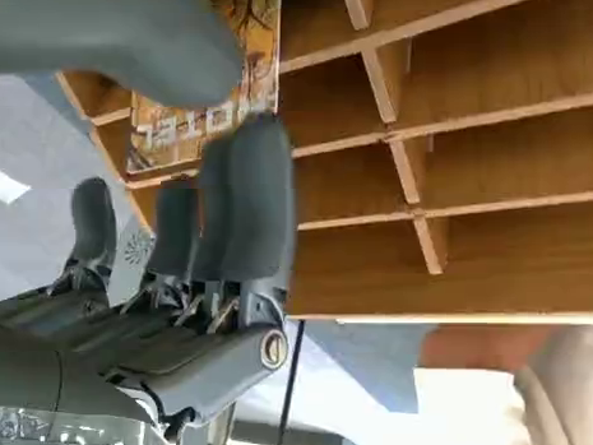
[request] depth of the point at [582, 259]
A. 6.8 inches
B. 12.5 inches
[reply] A
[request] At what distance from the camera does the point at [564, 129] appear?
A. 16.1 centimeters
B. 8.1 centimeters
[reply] A
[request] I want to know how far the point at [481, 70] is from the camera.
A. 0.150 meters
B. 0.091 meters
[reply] A
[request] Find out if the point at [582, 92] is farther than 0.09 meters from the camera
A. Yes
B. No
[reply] A
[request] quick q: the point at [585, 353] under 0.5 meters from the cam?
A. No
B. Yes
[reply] A
